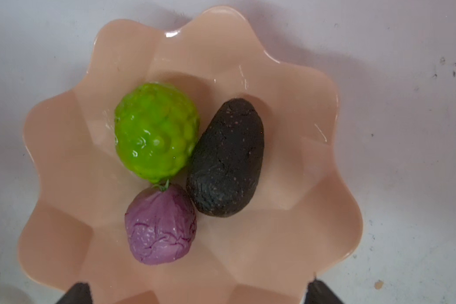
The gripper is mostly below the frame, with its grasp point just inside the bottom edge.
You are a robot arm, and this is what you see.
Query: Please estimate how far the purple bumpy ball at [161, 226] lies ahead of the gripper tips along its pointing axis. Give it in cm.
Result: 9.8 cm forward.
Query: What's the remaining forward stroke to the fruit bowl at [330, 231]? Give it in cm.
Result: Approx. 9.0 cm.
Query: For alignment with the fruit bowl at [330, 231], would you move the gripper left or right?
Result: right
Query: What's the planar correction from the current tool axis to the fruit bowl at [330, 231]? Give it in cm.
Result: Aligning the claw with the fruit bowl at [330, 231] in gripper coordinates takes 9.4 cm right and 6.4 cm down.
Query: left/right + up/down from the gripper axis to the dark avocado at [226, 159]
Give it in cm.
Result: Aligning the claw with the dark avocado at [226, 159] in the tool frame takes 2.2 cm right and 2.8 cm down.
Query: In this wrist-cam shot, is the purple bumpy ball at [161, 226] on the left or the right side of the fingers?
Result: The purple bumpy ball at [161, 226]? left.
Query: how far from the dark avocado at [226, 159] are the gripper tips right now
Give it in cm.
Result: The fingertips are 12.8 cm from the dark avocado at [226, 159].
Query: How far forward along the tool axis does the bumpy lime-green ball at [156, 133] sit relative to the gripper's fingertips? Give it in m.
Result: Something like 0.126 m.
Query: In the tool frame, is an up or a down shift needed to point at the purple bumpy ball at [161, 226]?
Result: In gripper coordinates, the vertical direction toward the purple bumpy ball at [161, 226] is down.
